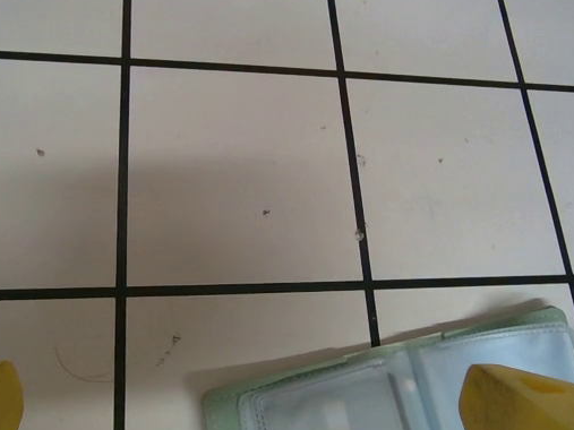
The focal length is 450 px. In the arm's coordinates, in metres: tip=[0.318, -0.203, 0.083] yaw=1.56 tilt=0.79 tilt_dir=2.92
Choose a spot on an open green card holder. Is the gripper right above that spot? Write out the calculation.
Open green card holder: at (373, 423)
Spot straight below the gripper: (198, 375)
Gap right in the picture ≈ 0.066 m
Gap up in the picture ≈ -0.018 m
Picture right, in the arm's axes = (cos(yaw), sin(yaw)) = (cos(1.56), sin(1.56)) = (0.011, 1.000)
Picture up, in the arm's axes = (-sin(yaw), cos(yaw)) = (-1.000, 0.011)
Move = gap right · picture right + gap up · picture up = 0.066 · (0.011, 1.000) + (-0.018) · (-1.000, 0.011) = (0.019, 0.066) m
Goal = tip + move = (0.318, -0.203) + (0.019, 0.066) = (0.337, -0.137) m
Distance to move = √(0.019² + 0.066²) = 0.069 m
Lined up (within 0.02 m)? 0.069 ≥ 0.02, so no
